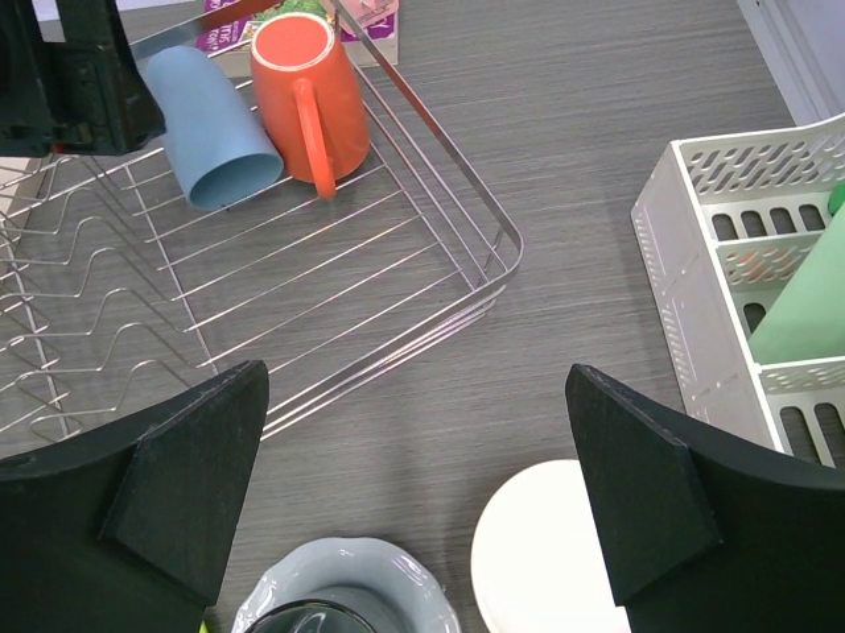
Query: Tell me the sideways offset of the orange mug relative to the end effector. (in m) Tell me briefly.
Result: 0.076 meters to the left or so.
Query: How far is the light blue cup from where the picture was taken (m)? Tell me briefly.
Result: It's 0.358 meters away.
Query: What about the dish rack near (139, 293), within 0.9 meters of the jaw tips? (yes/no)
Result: Yes
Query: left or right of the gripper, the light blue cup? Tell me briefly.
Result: Left for the light blue cup.
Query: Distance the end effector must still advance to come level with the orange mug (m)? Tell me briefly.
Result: I'd say 0.252 meters.
